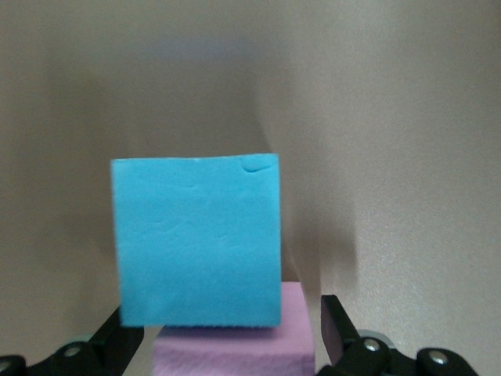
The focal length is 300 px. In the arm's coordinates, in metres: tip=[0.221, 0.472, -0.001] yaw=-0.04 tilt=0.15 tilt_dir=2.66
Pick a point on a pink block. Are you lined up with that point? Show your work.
Pink block: pixel (231, 345)
Where the gripper would land: (232, 299)
Error right in the image ≈ 0.010 m
Error up in the image ≈ 0.005 m (measured parallel to the ground, though from here the point appears below the landing spot)
Image right, in the arm's axes = (cos(yaw), sin(yaw)) = (cos(-0.04), sin(-0.04)) = (0.999, -0.040)
Image up, in the arm's axes = (-sin(yaw), cos(yaw)) = (0.040, 0.999)
Move = error right × image right + error up × image up = 0.010 × (0.999, -0.040) + 0.005 × (0.040, 0.999) = (0.010, 0.005) m
Goal = tip + move = (0.221, 0.472) + (0.010, 0.005) = (0.231, 0.477) m
Distance to move = √(0.010² + 0.005²) = 0.011 m
Lined up (within 0.02 m)? 0.011 < 0.02, so yes
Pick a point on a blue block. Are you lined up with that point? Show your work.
Blue block: pixel (196, 240)
Where the gripper would land: (232, 299)
Error right in the image ≈ -0.001 m
Error up in the image ≈ 0.045 m
Image right, in the arm's axes = (cos(yaw), sin(yaw)) = (cos(-0.04), sin(-0.04)) = (0.999, -0.040)
Image up, in the arm's axes = (-sin(yaw), cos(yaw)) = (0.040, 0.999)
Move = error right × image right + error up × image up = -0.001 × (0.999, -0.040) + 0.045 × (0.040, 0.999) = (0.001, 0.045) m
Goal = tip + move = (0.221, 0.472) + (0.001, 0.045) = (0.222, 0.517) m
Distance to move = √(0.001² + 0.045²) = 0.045 m
Lined up (within 0.02 m)? 0.045 ≥ 0.02, so no
